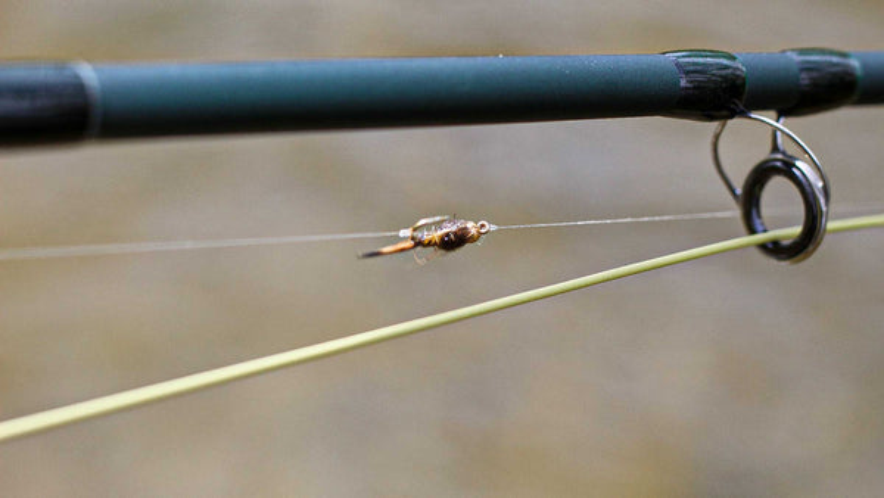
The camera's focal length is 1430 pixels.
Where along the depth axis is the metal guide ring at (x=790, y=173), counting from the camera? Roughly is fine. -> It's 17 cm away.
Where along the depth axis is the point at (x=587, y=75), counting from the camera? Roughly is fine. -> It's 15 cm away.
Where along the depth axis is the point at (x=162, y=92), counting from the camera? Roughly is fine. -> It's 13 cm away.
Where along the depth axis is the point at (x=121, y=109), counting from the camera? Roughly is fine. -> It's 13 cm away.
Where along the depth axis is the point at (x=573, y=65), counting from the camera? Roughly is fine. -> It's 15 cm away.
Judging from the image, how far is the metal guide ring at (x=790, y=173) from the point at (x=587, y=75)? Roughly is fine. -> Approximately 4 cm.
